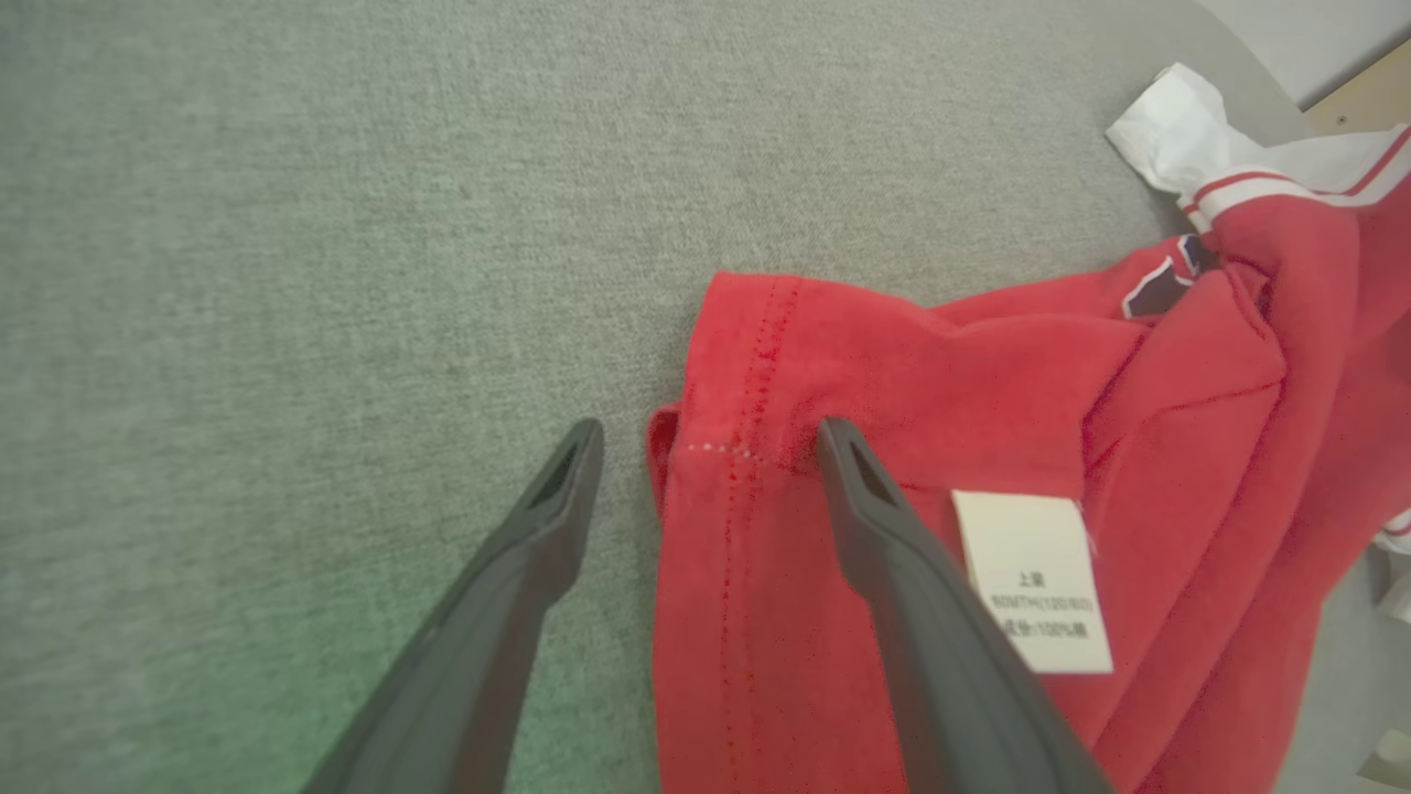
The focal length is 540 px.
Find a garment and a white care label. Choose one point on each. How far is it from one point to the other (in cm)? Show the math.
Garment: pixel (1173, 389), depth ≈ 12.5 cm
White care label: pixel (1021, 530), depth ≈ 10.2 cm
Gap across the image ≈ 5.9 cm
Depth gap = 12.5 - 10.2 = 2.3 cm
Distance = sqrt(gap across the image^2 + depth gap^2) = sqrt(5.9^2 + 2.3^2) = 6.3 cm
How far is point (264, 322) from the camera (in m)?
0.092
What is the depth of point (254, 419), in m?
0.087
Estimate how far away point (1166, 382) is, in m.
0.126
